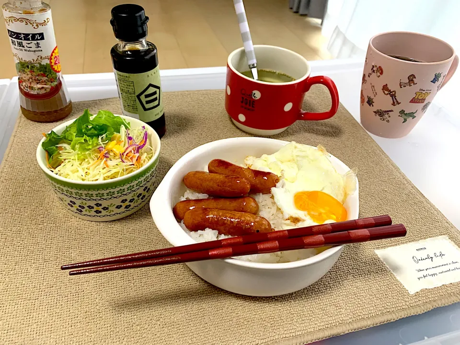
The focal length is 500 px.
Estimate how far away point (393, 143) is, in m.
0.539
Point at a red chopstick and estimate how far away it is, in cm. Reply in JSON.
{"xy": [260, 248], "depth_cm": 33.6}
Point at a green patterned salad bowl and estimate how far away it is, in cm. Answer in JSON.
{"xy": [107, 190], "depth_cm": 38.4}
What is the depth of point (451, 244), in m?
0.417
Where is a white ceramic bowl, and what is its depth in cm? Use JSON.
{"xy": [233, 267], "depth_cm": 33.9}
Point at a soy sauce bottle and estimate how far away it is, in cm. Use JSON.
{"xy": [137, 67], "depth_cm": 43.8}
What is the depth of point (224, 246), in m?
0.339
